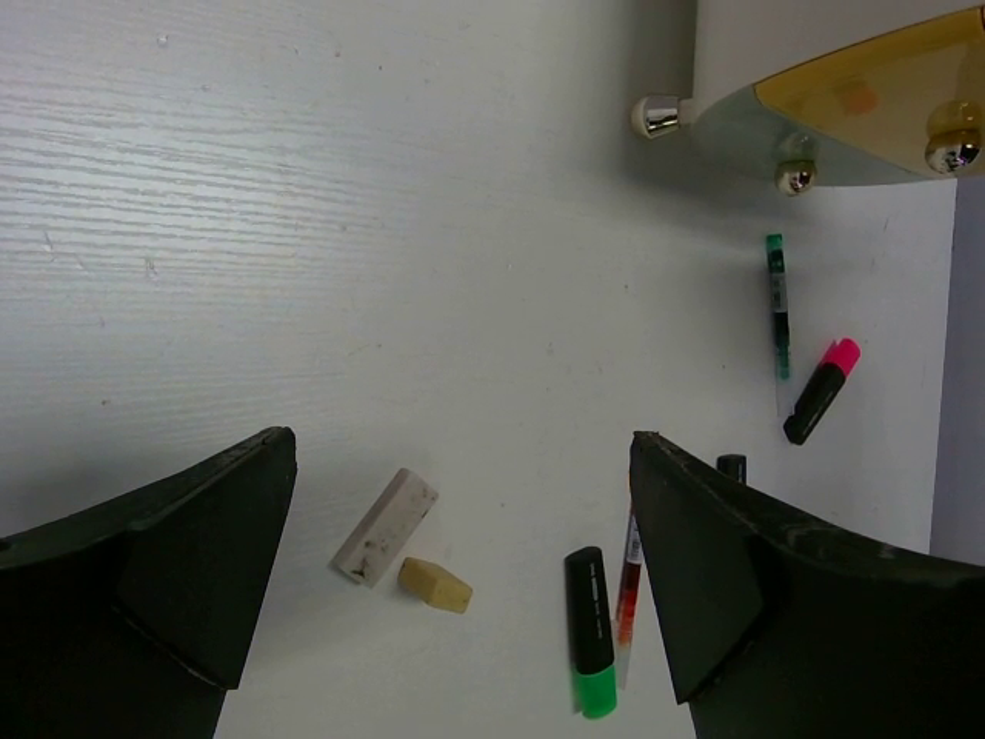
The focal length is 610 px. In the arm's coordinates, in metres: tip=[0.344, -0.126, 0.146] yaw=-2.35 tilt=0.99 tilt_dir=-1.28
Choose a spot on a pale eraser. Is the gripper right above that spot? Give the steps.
Pale eraser: pixel (385, 530)
Going straight down, the gripper lands at: (284, 399)
Offset right in the image ≈ 0.044 m
Offset up in the image ≈ -0.063 m
Image right, in the arm's axes = (cos(yaw), sin(yaw)) = (cos(-2.35), sin(-2.35)) = (-0.703, -0.711)
Image up, in the arm's axes = (-sin(yaw), cos(yaw)) = (0.711, -0.703)
Move = offset right × image right + offset up × image up = 0.044 × (-0.703, -0.711) + (-0.063) × (0.711, -0.703) = (-0.076, 0.013) m
Target = tip + move = (0.344, -0.126) + (-0.076, 0.013) = (0.268, -0.113) m
Length of the move = √((-0.076)² + 0.013²) = 0.077 m
Lined up (within 0.02 m)? 0.077 ≥ 0.02, so no
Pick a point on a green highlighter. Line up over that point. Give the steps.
Green highlighter: pixel (590, 627)
Going straight down, the gripper lands at: (284, 399)
Offset right in the image ≈ 0.176 m
Offset up in the image ≈ -0.145 m
Image right, in the arm's axes = (cos(yaw), sin(yaw)) = (cos(-2.35), sin(-2.35)) = (-0.703, -0.711)
Image up, in the arm's axes = (-sin(yaw), cos(yaw)) = (0.711, -0.703)
Move = offset right × image right + offset up × image up = 0.176 × (-0.703, -0.711) + (-0.145) × (0.711, -0.703) = (-0.227, -0.023) m
Target = tip + move = (0.344, -0.126) + (-0.227, -0.023) = (0.117, -0.149) m
Length of the move = √((-0.227)² + (-0.023)²) = 0.228 m
Lined up before moving (within 0.02 m)? 0.228 ≥ 0.02, so no
